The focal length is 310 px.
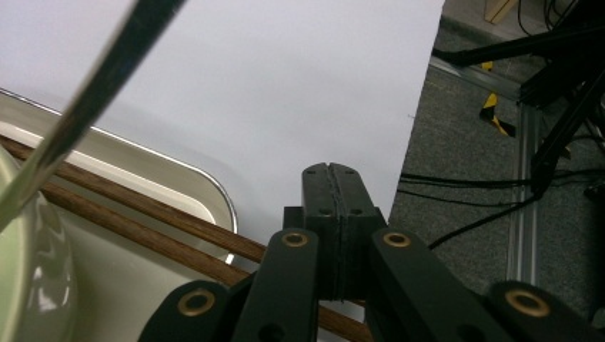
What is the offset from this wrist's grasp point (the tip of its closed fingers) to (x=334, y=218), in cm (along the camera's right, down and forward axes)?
(-0.1, 0.4, -3.4)

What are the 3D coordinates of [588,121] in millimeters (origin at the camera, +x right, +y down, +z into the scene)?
(1002, -174, 1070)

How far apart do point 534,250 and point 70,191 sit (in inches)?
41.95

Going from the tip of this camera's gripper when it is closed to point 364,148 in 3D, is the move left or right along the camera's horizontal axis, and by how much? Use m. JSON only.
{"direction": "right", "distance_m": 0.025}

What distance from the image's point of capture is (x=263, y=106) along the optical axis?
16.7 centimetres

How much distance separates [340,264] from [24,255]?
0.069 m

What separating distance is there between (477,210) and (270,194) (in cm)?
90.0

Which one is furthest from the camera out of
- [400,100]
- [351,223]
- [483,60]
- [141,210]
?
[483,60]

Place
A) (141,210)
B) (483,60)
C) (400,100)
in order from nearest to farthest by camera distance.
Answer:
(141,210), (400,100), (483,60)

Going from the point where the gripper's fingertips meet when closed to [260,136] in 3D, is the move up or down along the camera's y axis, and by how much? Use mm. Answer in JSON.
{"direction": "up", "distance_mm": 27}

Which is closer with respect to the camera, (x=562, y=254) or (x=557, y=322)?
(x=557, y=322)

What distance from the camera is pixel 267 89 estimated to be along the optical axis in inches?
6.79

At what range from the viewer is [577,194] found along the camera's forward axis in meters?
0.958

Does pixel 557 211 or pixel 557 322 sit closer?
pixel 557 322

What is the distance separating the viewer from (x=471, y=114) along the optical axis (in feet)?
3.326

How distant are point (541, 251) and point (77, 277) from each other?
3.527 feet

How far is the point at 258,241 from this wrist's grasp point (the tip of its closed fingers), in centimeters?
4.4

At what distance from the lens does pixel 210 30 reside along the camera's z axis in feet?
0.600

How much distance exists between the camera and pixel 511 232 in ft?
2.843

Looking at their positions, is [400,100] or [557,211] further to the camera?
[557,211]

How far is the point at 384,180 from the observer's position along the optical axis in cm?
16.1

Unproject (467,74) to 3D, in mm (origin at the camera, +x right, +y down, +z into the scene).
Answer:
(577, -337, 1067)

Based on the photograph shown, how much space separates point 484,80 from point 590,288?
0.693 m

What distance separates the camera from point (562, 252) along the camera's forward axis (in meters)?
0.868

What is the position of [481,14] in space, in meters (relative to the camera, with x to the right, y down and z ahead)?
(0.718, -0.625, 1.220)

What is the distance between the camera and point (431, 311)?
51mm

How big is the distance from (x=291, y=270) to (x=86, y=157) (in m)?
0.124
